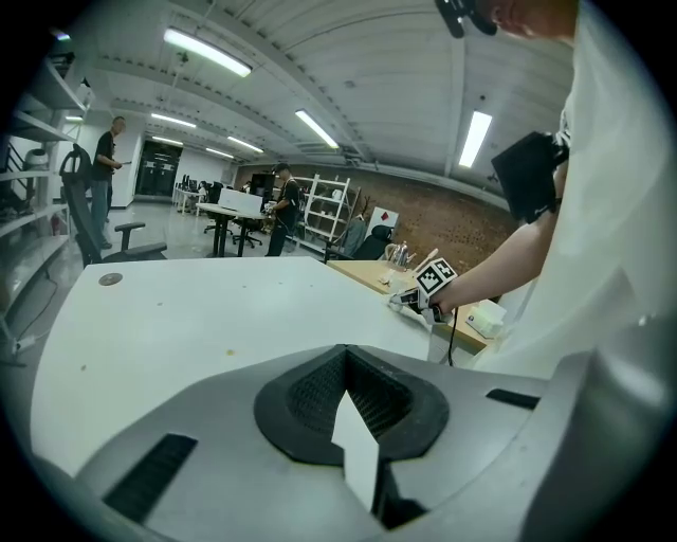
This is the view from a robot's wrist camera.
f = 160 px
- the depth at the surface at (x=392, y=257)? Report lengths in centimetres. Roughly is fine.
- 125 cm
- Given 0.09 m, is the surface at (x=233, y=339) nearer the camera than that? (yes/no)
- no
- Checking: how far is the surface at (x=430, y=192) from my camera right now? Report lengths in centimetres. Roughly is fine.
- 318 cm
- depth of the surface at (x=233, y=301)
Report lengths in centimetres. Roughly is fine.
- 28 cm
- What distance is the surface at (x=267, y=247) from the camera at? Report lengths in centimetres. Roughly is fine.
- 326 cm
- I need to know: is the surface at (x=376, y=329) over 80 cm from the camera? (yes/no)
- no
